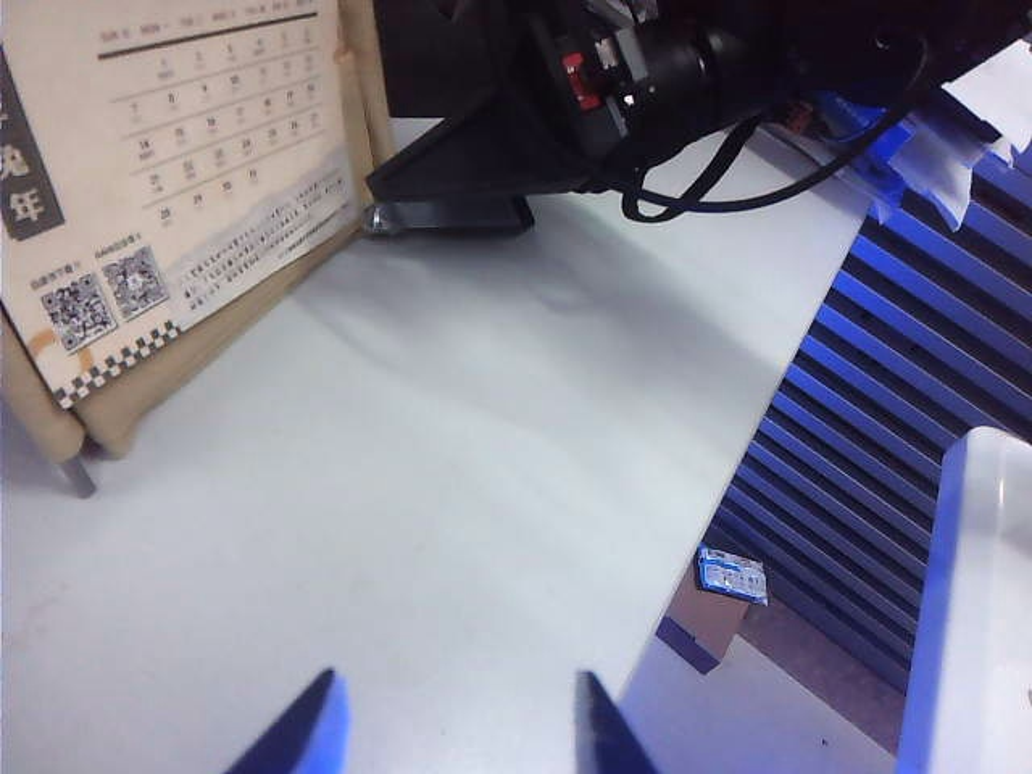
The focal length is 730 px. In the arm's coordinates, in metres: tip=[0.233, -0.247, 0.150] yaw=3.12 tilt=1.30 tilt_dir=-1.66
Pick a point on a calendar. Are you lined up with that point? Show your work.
Calendar: at (173, 141)
Going straight down, the gripper lands: below the picture
Offset right in the picture ≈ -0.096 m
Offset up in the picture ≈ 0.173 m
Picture right, in the arm's axes = (cos(yaw), sin(yaw)) = (cos(3.12), sin(3.12)) = (-1.000, 0.022)
Picture up, in the arm's axes = (-sin(yaw), cos(yaw)) = (-0.022, -1.000)
Move = offset right × picture right + offset up × picture up = -0.096 × (-1.000, 0.022) + 0.173 × (-0.022, -1.000) = (0.092, -0.175) m
Target = tip + move = (0.233, -0.247) + (0.092, -0.175) = (0.325, -0.422) m
Distance to move = √(0.092² + (-0.175)²) = 0.198 m
Lined up (within 0.02 m)? 0.198 ≥ 0.02, so no
